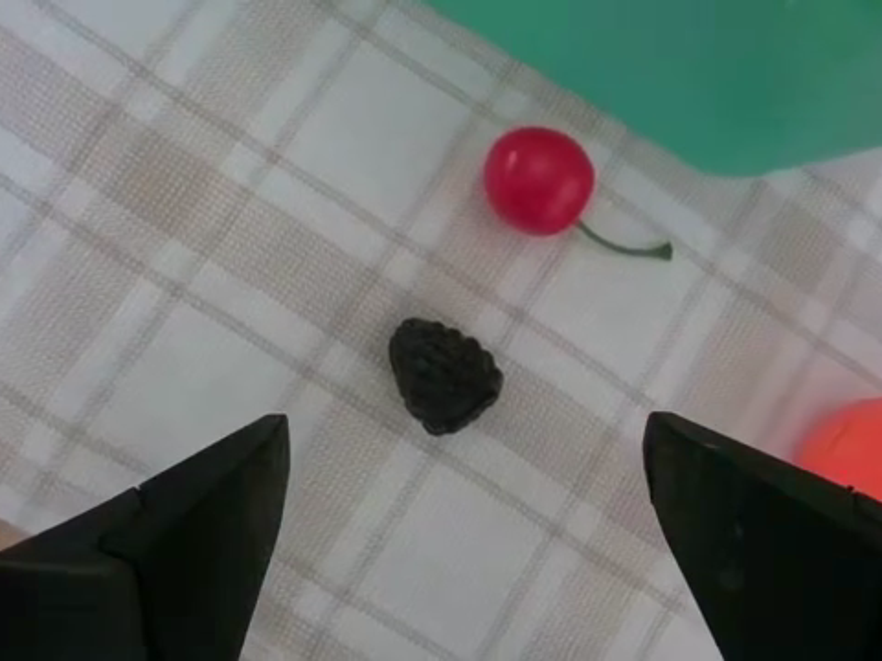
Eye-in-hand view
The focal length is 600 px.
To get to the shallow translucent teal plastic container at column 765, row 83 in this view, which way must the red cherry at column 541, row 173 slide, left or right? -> right
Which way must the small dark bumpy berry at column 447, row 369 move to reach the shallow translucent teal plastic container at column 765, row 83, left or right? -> right
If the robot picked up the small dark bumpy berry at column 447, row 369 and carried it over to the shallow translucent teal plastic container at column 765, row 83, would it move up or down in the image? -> up
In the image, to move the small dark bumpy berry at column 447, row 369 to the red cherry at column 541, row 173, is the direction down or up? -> up
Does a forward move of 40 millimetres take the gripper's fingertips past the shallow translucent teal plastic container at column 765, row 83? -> Yes
